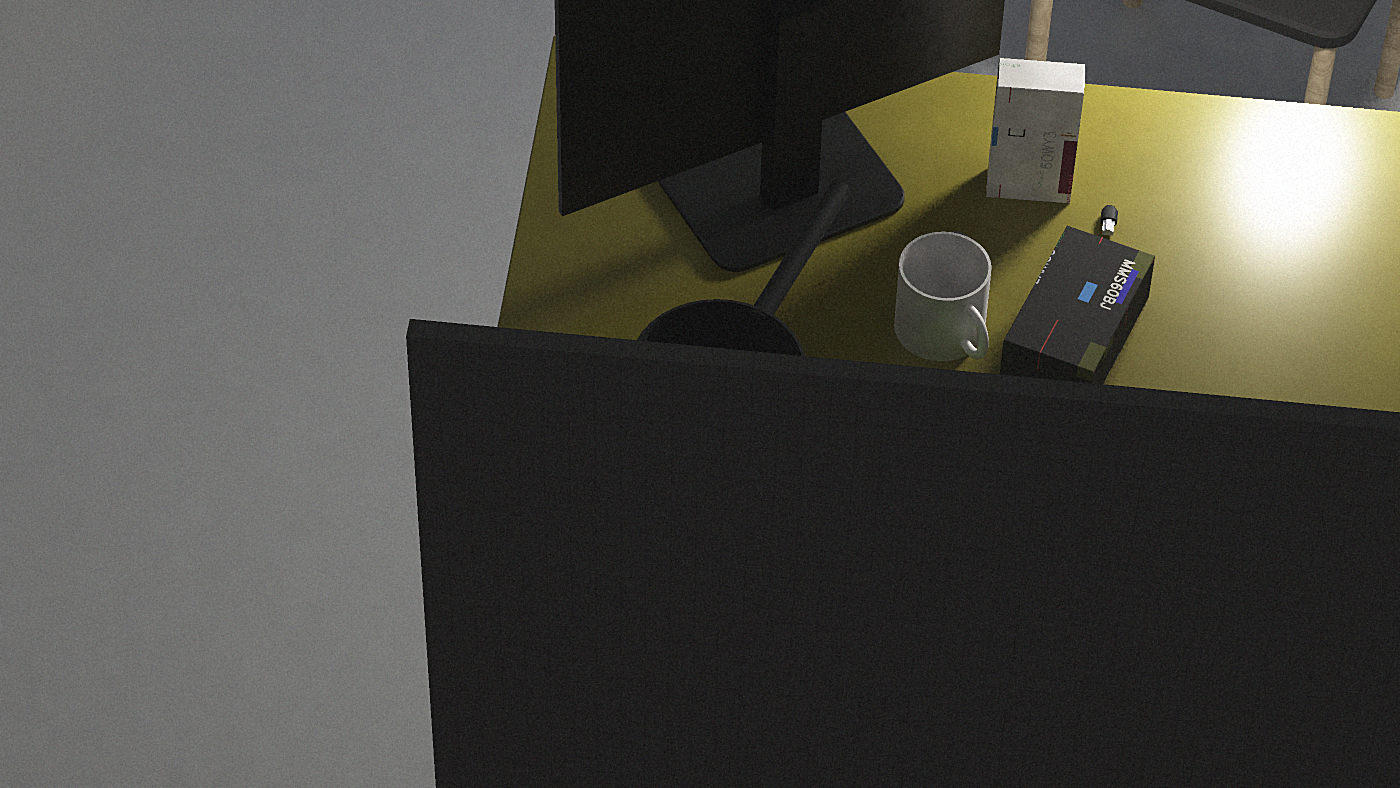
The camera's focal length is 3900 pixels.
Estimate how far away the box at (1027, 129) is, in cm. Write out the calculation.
True size ≈ 8.8 cm
Endpoints: (992, 126), (1078, 135)
Apparent size = √((1078 - 992)² + (135 - 126)²) = 86 px
Distance = focal length × true size / apparent size = 3900 × 8.8 / 86 = 399.1 cm
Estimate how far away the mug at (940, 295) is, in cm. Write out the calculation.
True size ≈ 8.9 cm
Endpoints: (897, 294), (987, 298)
Apparent size = √((987 - 897)² + (298 - 294)²) = 90 px
Distance = focal length × true size / apparent size = 3900 × 8.9 / 90 = 385.7 cm
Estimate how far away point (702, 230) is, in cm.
398.7
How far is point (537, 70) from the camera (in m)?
5.427
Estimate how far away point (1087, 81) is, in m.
5.429
